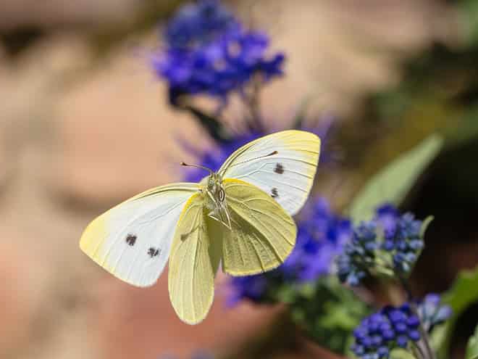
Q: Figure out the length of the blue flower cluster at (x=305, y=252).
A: I'd say 3.2 cm.
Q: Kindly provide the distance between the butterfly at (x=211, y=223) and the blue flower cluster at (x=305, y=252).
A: My estimate is 2.6 cm.
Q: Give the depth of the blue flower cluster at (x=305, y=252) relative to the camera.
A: Maybe 29.7 cm.
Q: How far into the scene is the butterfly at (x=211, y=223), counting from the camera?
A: The butterfly at (x=211, y=223) sits about 28.3 cm away.
